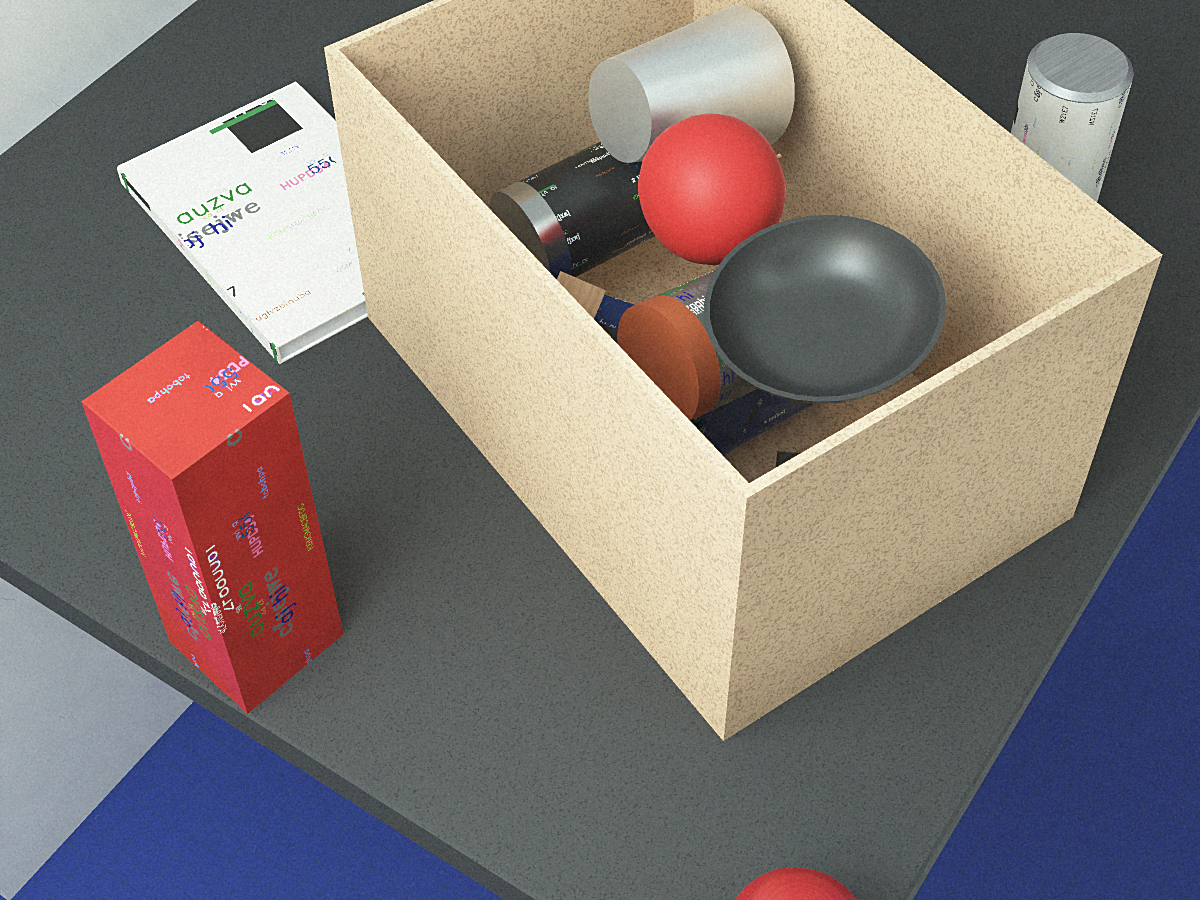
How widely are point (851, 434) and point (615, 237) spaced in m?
0.298

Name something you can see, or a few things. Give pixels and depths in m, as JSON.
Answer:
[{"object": "box", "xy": [219, 511], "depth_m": 0.852}, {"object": "can", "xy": [1073, 105], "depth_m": 1.110}]

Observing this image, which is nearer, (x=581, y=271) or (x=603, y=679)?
(x=603, y=679)

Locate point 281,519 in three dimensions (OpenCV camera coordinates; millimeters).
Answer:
(-160, 35, 896)

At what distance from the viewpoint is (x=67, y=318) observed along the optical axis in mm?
1161

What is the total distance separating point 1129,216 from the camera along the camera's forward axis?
3.974ft

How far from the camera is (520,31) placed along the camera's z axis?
106.0cm

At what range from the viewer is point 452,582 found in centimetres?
103.1

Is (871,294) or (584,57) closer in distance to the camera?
(871,294)

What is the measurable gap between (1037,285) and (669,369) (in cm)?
20.9

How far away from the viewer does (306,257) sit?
1.172 metres

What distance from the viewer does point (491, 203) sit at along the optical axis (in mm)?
1079

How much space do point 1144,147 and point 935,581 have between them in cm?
43.2

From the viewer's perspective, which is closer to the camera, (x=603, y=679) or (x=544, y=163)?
(x=603, y=679)

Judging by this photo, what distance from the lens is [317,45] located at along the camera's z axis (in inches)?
52.33

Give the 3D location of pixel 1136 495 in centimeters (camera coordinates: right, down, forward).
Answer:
(32.0, 2.7, 106.6)

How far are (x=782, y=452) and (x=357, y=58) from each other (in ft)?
1.087

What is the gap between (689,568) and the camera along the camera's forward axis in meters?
0.890
